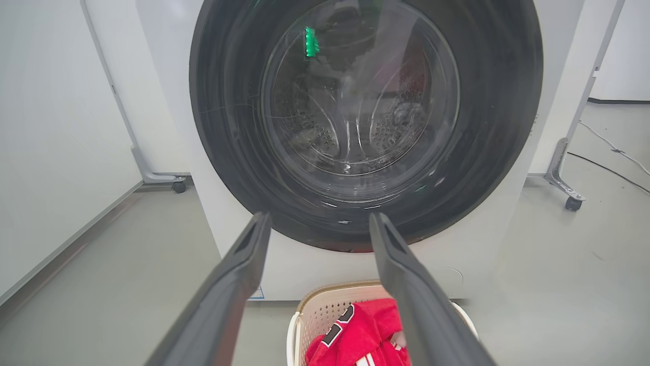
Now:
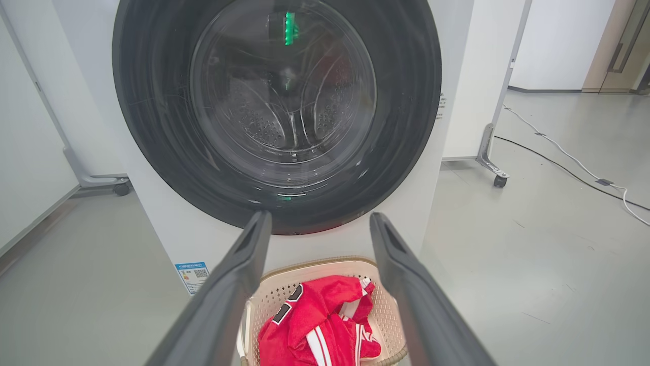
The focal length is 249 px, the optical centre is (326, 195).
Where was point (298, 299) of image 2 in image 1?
[349, 321]
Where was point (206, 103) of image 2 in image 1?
[272, 112]
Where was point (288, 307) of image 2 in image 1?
[339, 328]
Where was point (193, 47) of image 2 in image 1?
[265, 55]
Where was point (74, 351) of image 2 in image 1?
[128, 342]
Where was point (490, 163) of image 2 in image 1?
[562, 182]
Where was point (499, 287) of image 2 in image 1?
[576, 330]
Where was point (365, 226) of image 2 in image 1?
[425, 248]
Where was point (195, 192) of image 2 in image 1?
[254, 201]
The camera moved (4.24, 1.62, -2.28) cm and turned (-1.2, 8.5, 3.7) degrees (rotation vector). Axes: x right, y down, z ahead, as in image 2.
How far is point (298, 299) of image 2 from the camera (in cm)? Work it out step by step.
Match in image 1: (349, 321)
Lens distortion: small
Corrected for the turn = (349, 321) rotated by (1.2, -8.5, -3.7) degrees = (320, 313)
Parallax in x = 320 − 298 = 22 px
Pixels from centre = 320 − 326 = -6 px
Depth = (focal length × move right − pixels from centre × move ahead) / parallax = (249 × 4.24 − (-6) × (-2.28)) / 22 = (1055.76 − 13.68) / 22 = 1042.08 / 22 = 47.4 cm
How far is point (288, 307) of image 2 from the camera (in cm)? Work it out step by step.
Match in image 1: (339, 328)
Lens distortion: small
Corrected for the turn = (339, 328) rotated by (1.2, -8.5, -3.7) degrees = (310, 322)
Parallax in x = 310 − 288 = 22 px
Pixels from centre = 310 − 326 = -16 px
Depth = (focal length × move right − pixels from centre × move ahead) / parallax = (249 × 4.24 − (-16) × (-2.28)) / 22 = (1055.76 − 36.48) / 22 = 1019.28 / 22 = 46.3 cm
